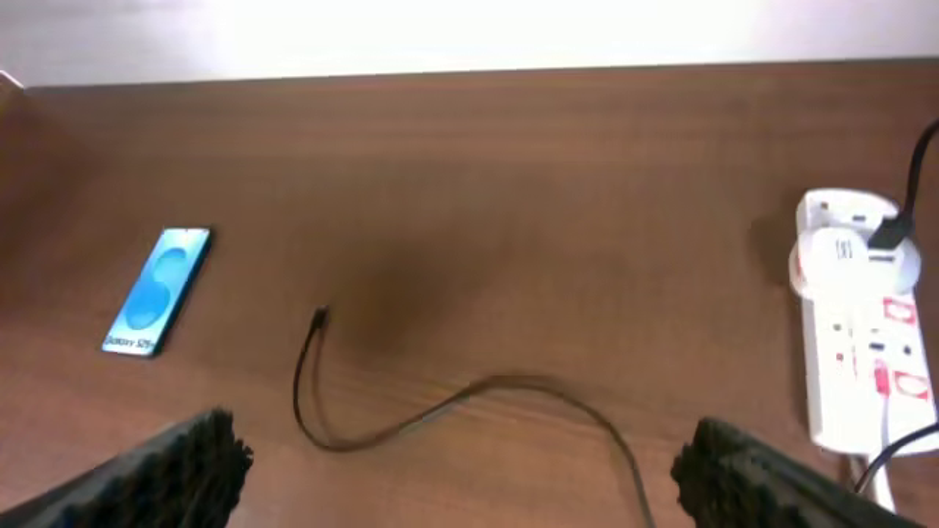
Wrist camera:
Question: Where would you grab the black plug at (888, 232), its right or left side, to pull it out toward the nearest side edge of the image?
A) left
B) right
Answer: B

Question: From the middle of the image, which direction, left or right, should a sideways sweep go so that it meets the socket at (860, 352) on its way to the border?
A) right
B) left
Answer: A

Question: Suppose you trimmed away the left half of the picture. Would most of the socket at (860, 352) remain?
A) yes
B) no
Answer: A

